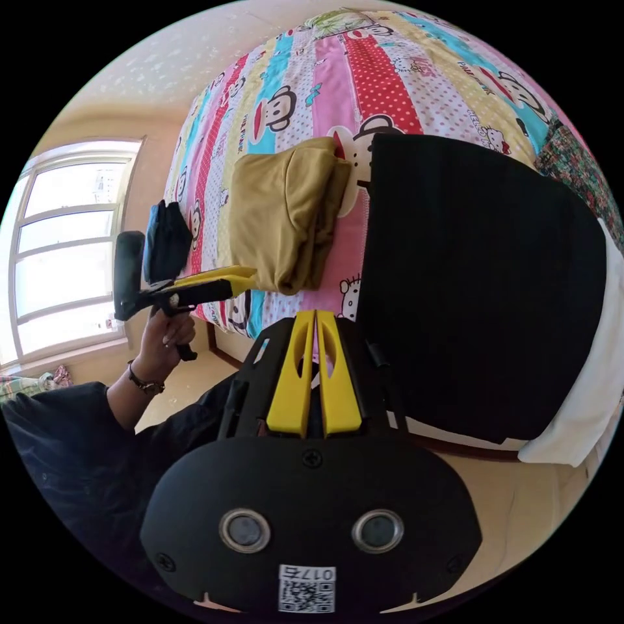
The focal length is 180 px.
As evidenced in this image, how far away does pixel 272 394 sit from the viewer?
7.0cm

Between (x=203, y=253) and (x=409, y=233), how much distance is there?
0.563 metres

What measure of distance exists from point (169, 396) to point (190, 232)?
104.4 cm

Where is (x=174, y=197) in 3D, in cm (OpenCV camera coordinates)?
(-67.1, -59.0, 61.3)

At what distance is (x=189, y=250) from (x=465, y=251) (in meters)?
0.762

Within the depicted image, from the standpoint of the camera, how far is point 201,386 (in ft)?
3.600

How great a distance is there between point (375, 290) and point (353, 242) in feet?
0.330

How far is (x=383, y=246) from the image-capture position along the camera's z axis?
16.8 centimetres

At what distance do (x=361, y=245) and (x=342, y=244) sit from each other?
2.8 centimetres

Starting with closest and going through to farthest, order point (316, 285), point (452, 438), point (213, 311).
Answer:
point (316, 285) < point (213, 311) < point (452, 438)

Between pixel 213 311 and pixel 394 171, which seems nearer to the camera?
pixel 394 171

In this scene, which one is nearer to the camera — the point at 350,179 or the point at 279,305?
the point at 350,179

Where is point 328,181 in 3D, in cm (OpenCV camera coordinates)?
(2.4, -20.4, 22.7)

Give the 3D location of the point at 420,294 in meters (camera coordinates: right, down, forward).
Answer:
(0.109, -0.024, 0.163)

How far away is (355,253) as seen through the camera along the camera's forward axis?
25.0cm

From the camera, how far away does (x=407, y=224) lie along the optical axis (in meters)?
0.149

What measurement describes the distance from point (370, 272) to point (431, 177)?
120 mm

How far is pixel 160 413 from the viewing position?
0.792m

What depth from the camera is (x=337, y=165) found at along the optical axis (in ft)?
0.702

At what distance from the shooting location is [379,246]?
0.170 metres

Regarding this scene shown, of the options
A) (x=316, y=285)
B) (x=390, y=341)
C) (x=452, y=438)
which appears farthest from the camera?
(x=452, y=438)

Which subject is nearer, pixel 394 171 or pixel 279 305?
pixel 394 171

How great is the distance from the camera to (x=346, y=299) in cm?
26.4
